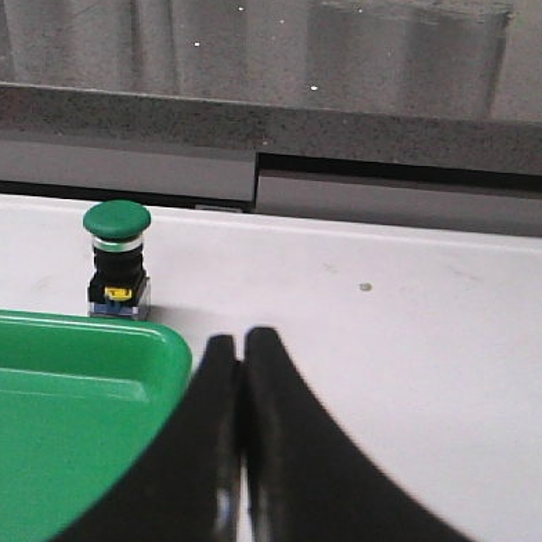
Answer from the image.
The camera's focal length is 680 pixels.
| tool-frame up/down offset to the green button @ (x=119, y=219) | down 7.5 cm |
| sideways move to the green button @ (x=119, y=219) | left 7.1 cm |
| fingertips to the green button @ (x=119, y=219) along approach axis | 25.5 cm |
